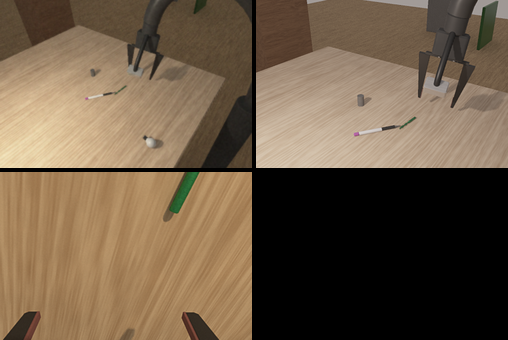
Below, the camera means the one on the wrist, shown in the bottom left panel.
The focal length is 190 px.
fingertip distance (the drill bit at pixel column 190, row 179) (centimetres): 8.0
